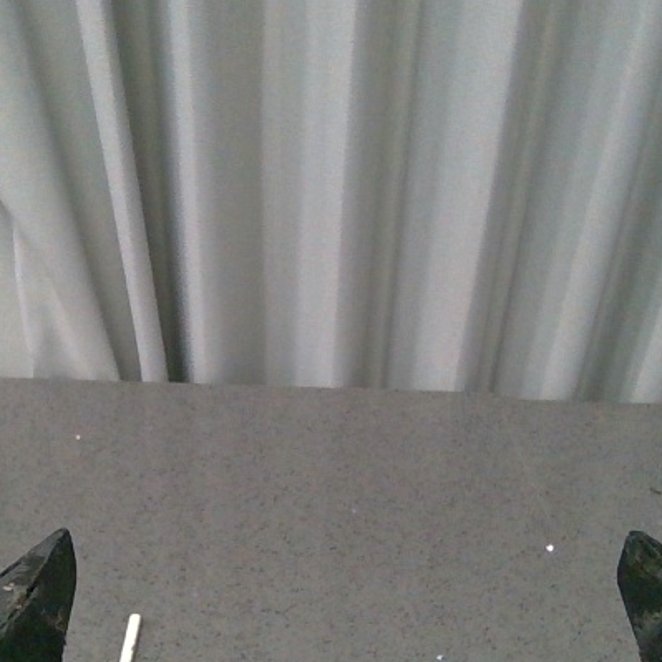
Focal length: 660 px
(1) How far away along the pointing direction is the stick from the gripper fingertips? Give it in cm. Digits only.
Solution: 22.9
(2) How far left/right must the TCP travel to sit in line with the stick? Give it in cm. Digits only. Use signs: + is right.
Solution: -10.6
